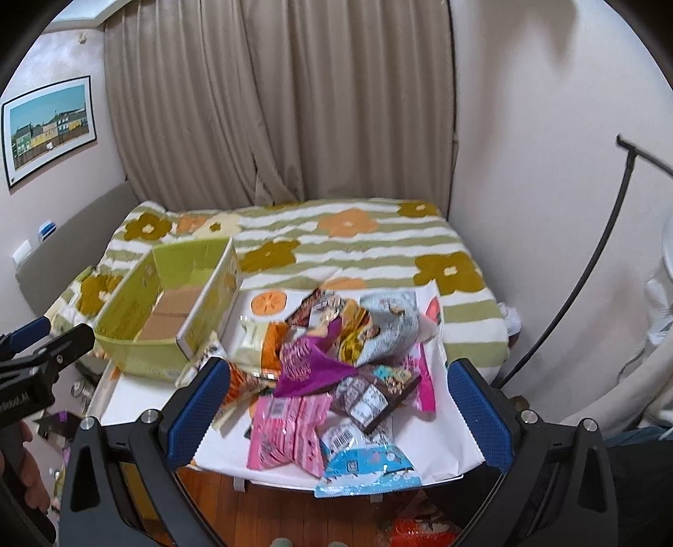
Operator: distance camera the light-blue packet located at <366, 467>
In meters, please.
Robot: About 0.237 meters
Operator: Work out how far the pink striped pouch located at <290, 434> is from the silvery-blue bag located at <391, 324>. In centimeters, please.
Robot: About 19.3 centimeters
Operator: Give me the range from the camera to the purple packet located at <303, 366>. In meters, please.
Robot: About 0.336 meters
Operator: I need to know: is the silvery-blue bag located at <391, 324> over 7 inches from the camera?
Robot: Yes
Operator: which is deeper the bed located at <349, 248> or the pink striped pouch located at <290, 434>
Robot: The bed
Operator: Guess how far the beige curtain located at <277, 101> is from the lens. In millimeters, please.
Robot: About 1119 millimeters
